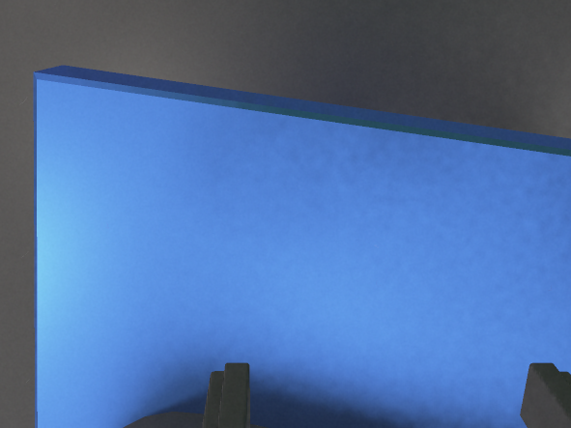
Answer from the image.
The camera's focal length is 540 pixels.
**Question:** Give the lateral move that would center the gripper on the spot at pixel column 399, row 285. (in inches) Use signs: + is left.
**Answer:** -0.8

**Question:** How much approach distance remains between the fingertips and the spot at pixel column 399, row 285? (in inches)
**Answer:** 2.9

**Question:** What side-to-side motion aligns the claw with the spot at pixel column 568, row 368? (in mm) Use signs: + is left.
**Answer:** -91

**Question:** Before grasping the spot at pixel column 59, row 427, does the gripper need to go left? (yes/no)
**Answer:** Yes.

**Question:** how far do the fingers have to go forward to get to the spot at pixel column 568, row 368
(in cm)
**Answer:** 7.2

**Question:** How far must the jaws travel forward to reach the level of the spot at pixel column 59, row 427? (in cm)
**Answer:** 7.8

